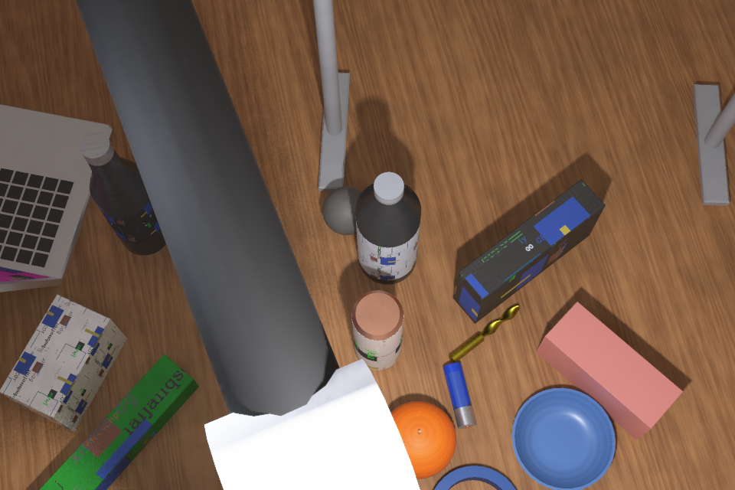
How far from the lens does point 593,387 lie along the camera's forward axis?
108.2 cm

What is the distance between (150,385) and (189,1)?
0.56 meters

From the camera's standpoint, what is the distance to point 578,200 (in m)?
1.11

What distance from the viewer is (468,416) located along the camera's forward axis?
1.09 metres

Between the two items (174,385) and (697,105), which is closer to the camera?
(174,385)

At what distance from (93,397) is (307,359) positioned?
62.9cm

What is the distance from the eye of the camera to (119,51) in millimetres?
614

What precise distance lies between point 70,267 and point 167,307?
0.420ft

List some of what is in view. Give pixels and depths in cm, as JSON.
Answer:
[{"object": "bottle", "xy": [387, 229], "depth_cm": 102.9}]

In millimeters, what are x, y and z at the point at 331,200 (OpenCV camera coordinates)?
(-42, -51, 1155)

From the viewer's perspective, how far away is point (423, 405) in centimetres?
105.8

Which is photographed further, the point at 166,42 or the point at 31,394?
the point at 31,394

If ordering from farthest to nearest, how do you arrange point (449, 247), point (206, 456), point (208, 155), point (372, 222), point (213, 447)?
1. point (449, 247)
2. point (206, 456)
3. point (372, 222)
4. point (208, 155)
5. point (213, 447)

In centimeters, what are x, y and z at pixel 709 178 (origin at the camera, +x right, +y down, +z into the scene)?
(40.8, -8.0, 120.2)

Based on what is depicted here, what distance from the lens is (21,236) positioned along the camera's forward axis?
1.18 meters

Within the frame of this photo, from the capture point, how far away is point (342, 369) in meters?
0.58

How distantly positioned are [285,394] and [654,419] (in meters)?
0.60

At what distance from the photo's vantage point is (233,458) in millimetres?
541
